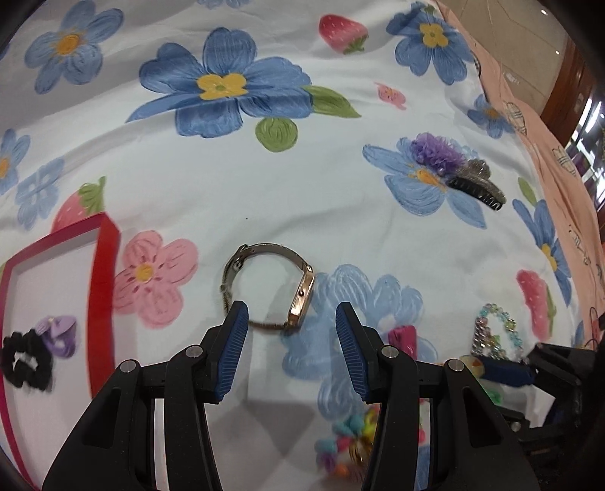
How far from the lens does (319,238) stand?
6.86 inches

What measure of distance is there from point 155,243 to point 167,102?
0.231m

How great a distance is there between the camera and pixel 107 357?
10.6cm

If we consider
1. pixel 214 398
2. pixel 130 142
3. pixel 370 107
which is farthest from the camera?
pixel 370 107

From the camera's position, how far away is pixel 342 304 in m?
0.112

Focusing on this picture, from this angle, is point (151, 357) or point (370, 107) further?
point (370, 107)

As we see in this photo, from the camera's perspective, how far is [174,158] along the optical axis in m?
0.205

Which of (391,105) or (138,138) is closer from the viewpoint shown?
(138,138)

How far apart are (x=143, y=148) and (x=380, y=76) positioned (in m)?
0.459

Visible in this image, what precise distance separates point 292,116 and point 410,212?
0.612 ft

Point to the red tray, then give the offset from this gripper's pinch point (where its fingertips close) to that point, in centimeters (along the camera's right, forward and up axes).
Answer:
[102,287], offset (-13.6, -0.5, 0.7)

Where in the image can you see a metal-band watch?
[301,298]

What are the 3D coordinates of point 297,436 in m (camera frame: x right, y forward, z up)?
(0.003, 0.104, -0.111)

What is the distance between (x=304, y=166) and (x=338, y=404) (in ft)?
0.655

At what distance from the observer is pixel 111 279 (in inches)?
5.48

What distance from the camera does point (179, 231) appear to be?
169mm

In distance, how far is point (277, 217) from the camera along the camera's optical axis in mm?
180

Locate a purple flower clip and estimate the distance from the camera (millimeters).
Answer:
(439, 151), 240 millimeters

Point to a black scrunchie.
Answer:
(25, 362)

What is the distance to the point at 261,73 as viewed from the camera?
29.9cm

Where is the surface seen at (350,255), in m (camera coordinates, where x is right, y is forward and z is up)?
(0.043, 0.170, -0.005)
